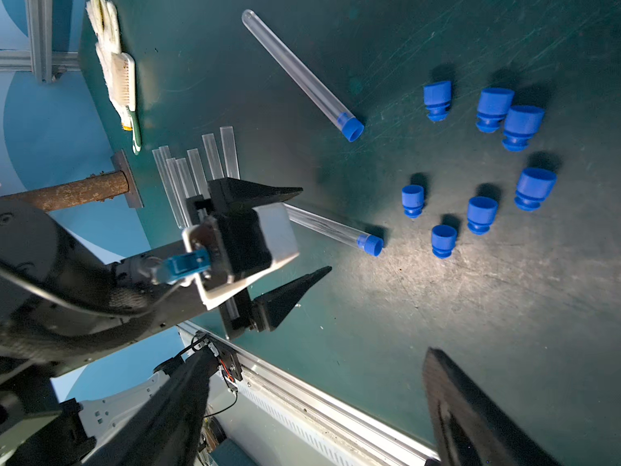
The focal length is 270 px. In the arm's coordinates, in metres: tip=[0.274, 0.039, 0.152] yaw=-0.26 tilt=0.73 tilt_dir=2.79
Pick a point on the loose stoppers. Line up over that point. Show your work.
Loose stoppers: at (482, 214)
Spot straight below the gripper: (445, 231)
Error right in the picture ≈ 0.020 m
Error up in the picture ≈ 0.019 m
Picture right, in the arm's axes = (cos(yaw), sin(yaw)) = (cos(-0.26), sin(-0.26)) = (0.966, -0.257)
Picture up, in the arm's axes = (-sin(yaw), cos(yaw)) = (0.257, 0.966)
Move = error right × picture right + error up × picture up = 0.020 × (0.966, -0.257) + 0.019 × (0.257, 0.966) = (0.024, 0.013) m
New position = tip + move = (0.274, 0.039) + (0.024, 0.013) = (0.298, 0.052) m
Length of the move = √(0.024² + 0.013²) = 0.027 m
Already lined up (within 0.02 m)? 0.027 ≥ 0.02, so no
